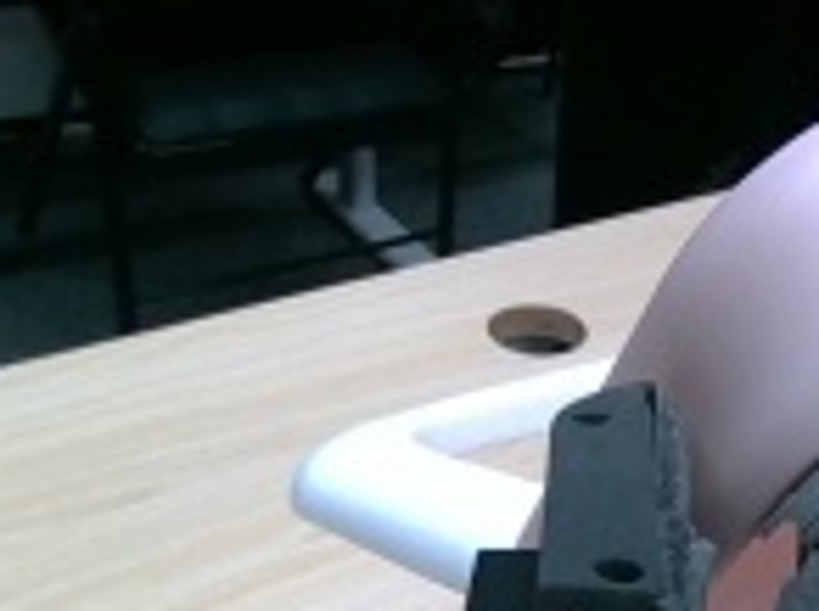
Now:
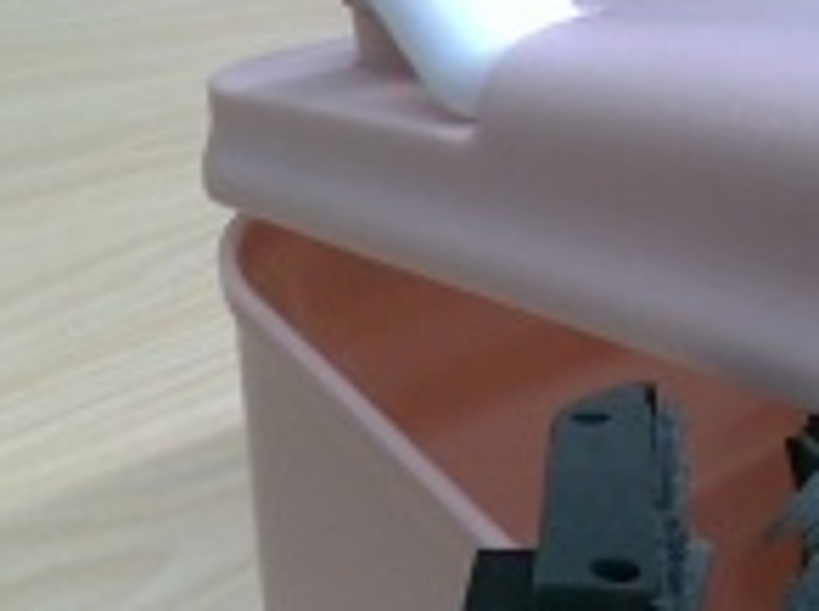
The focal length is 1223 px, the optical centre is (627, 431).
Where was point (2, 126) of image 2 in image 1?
[181, 513]
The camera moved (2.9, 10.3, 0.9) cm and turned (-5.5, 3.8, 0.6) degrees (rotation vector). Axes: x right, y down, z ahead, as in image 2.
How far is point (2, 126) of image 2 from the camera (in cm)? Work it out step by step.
Match in image 1: (181, 513)
Lens distortion: small
Corrected for the turn = (181, 513) rotated by (5.5, -3.8, -0.6) degrees = (88, 401)
Shift in y = 401 − 126 = 275 px
Pixels from centre = 401 − 431 = -30 px
Depth = (focal length × move down − pixels from centre × move ahead) ÷ shift = (1223 × 10.3 − (-30) × 0.9) ÷ 275 = (12596.9 − (-27)) ÷ 275 = 12623.9 ÷ 275 = 45.9 cm
